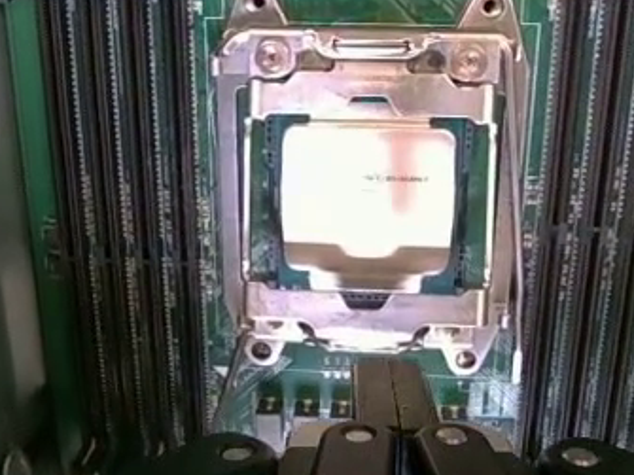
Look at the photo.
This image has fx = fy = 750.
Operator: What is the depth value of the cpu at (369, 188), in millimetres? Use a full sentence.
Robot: The distance from the camera to the cpu at (369, 188) is 182 millimetres.
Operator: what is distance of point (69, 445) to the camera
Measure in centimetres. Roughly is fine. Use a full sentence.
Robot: The depth of point (69, 445) is 23 centimetres.
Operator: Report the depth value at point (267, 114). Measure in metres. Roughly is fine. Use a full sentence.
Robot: Along the camera's viewing axis, point (267, 114) is 0.18 metres out.
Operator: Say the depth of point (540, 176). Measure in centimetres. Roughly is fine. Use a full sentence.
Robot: Point (540, 176) lies at roughly 18 centimetres from the camera.
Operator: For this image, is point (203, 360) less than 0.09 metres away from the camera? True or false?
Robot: false
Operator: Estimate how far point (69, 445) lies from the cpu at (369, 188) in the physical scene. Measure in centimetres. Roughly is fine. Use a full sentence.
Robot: Point (69, 445) lies at a distance from the cpu at (369, 188) of about 12 centimetres.
